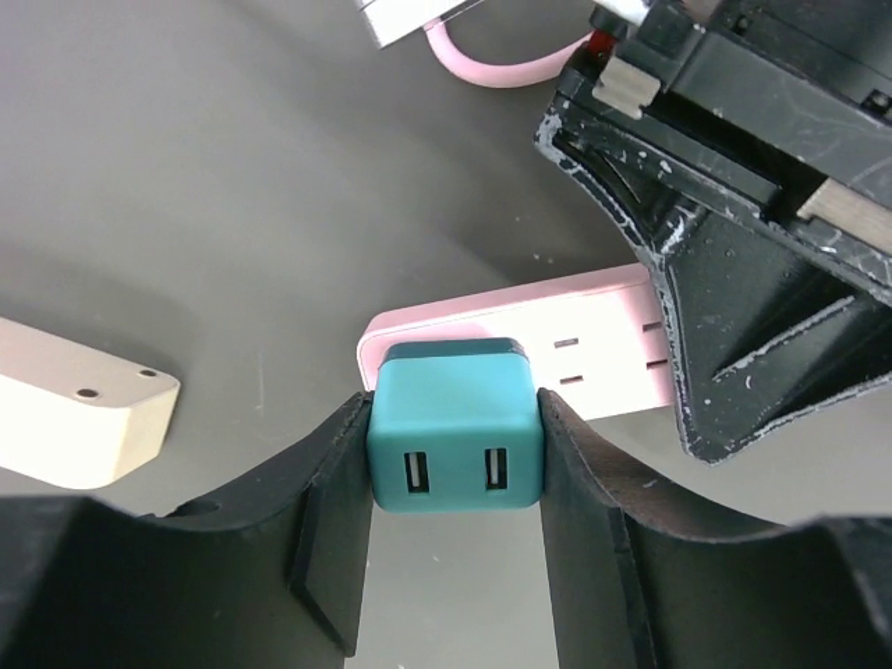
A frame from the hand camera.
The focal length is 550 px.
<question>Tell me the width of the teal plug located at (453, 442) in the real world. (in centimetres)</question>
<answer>Roughly 3.8 cm</answer>
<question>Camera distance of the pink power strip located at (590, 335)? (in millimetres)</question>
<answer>Roughly 167 mm</answer>
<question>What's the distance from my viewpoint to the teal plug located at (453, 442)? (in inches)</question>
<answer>Roughly 4.7 in</answer>
